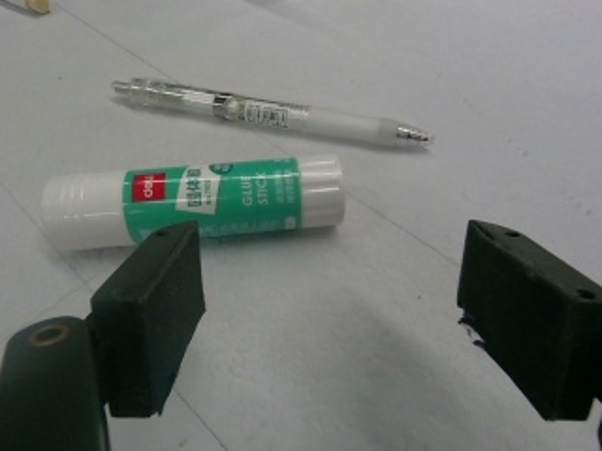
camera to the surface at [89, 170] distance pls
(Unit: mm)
168

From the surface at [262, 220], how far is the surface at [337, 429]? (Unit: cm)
7

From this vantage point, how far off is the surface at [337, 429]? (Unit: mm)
111

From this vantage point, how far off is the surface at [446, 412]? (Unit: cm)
11

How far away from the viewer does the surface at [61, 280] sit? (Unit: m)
0.14

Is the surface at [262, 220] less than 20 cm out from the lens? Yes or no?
yes

